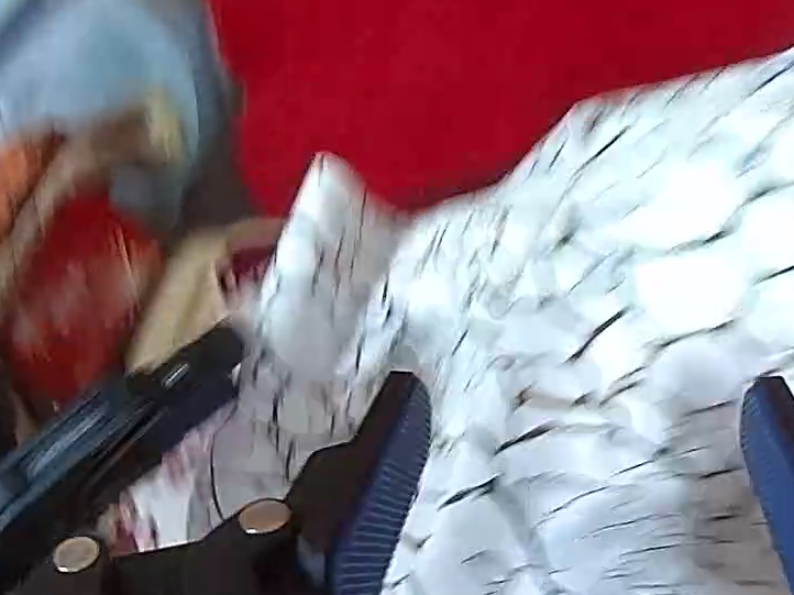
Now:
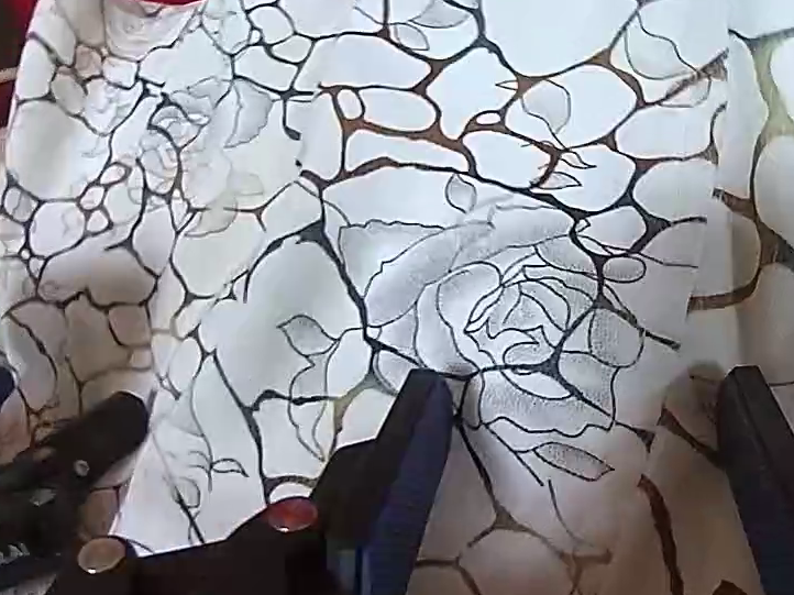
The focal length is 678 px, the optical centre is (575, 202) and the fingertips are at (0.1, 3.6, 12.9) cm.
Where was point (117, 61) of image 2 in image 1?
[378, 262]
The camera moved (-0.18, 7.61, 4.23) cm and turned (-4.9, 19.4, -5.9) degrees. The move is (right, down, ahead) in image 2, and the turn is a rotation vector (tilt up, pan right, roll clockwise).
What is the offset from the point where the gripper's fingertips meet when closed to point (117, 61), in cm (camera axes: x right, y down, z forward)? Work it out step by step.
Same point in image 1: (378, 262)
Lens distortion: too large to triangulate
Depth by eye ≈ 24.8 cm
Right of the camera ≈ -20.6 cm
Down from the camera ≈ -6.4 cm
Offset = (right, down, depth) - fingertips = (-20.6, -6.4, 24.8) - (0.1, 3.6, 12.9) = (-20.7, -10.0, 11.9) cm
Between the fingers? no
